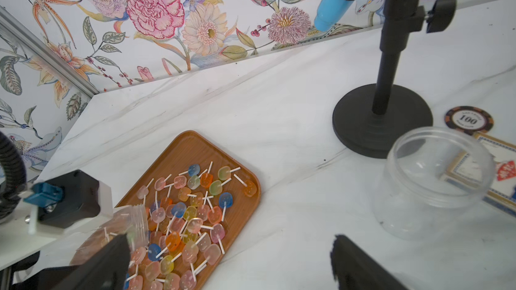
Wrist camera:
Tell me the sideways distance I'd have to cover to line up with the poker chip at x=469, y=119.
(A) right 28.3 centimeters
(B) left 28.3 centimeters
(A)
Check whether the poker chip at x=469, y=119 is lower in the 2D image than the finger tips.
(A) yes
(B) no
(B)
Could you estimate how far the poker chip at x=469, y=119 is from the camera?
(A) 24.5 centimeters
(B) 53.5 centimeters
(A)
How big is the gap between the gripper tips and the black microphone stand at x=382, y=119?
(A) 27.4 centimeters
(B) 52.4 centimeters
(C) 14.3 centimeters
(A)
